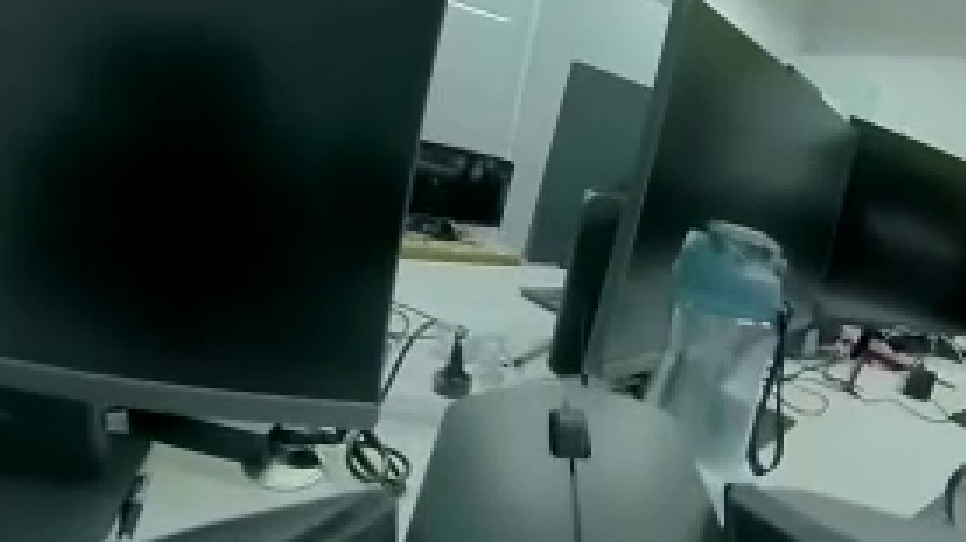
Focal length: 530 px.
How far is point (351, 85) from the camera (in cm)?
24.7
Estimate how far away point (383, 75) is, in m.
0.25
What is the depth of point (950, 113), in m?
3.48
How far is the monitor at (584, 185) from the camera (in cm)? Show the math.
Physical size ≈ 29.8 cm
Endpoints: (565, 263), (612, 80)
Size in the image = √((612 − 565)² + (263 − 80)²) = 189 px
Depth = focal length × physical size ÷ size in the image = 530 × 29.8 ÷ 189 = 83.6 cm
